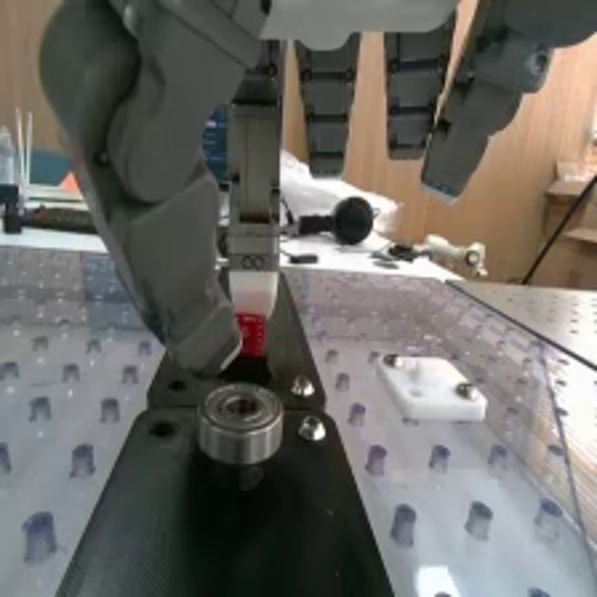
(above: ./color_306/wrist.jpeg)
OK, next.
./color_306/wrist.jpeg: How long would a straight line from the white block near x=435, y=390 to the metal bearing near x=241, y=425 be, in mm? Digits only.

102

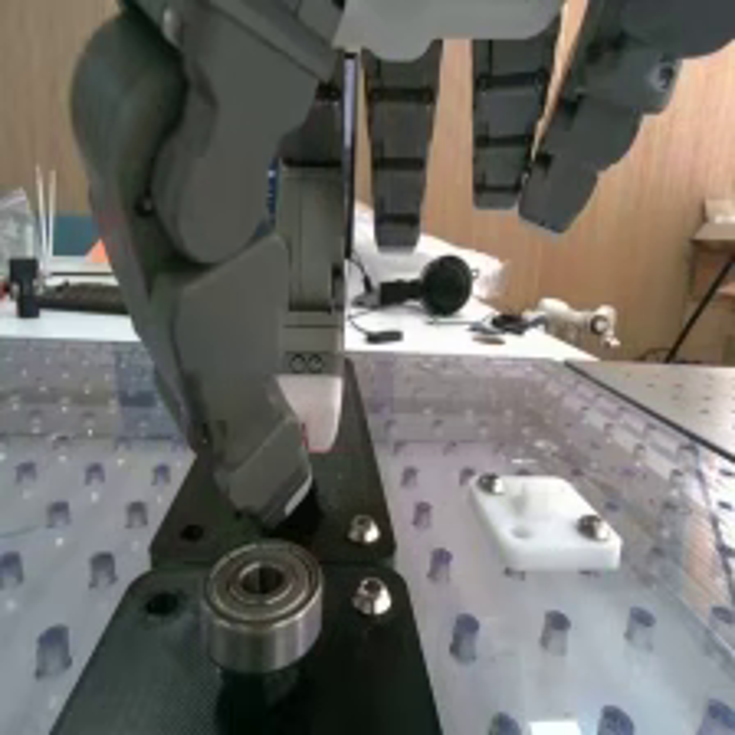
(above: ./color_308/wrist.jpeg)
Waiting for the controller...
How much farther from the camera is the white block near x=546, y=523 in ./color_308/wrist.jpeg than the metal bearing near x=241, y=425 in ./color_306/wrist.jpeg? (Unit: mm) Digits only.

52

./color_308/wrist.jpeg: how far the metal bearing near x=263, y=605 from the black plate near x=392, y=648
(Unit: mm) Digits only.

32

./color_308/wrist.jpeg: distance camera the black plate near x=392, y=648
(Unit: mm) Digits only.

98

